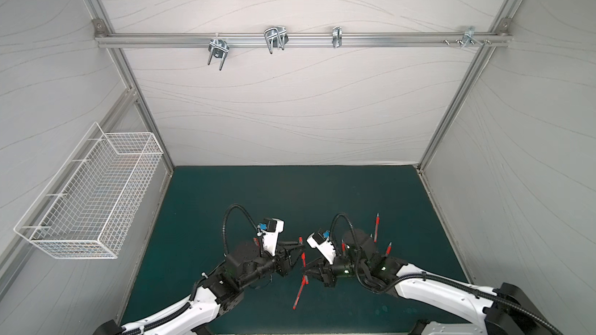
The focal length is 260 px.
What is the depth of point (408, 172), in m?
1.25
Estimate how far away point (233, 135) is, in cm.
112.9
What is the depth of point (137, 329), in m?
0.45
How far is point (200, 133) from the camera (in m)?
1.12
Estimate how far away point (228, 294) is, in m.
0.59
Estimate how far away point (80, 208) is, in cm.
68.2
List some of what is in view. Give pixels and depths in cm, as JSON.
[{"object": "small metal bracket", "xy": [337, 41], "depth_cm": 79.7}, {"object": "aluminium crossbar rail", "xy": [102, 39], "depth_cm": 78.7}, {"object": "white wire basket", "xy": [91, 206], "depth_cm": 70.0}]
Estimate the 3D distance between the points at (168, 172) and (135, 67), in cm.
48.0
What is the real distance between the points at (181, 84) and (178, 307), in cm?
77.3
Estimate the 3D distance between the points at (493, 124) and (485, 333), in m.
0.67
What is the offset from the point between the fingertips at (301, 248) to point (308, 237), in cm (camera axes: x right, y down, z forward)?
1.8, -3.4, -2.3
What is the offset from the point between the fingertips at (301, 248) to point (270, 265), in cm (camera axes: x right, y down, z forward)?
-8.3, 2.6, -8.2
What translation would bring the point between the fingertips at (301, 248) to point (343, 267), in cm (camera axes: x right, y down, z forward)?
10.7, 3.7, -6.1
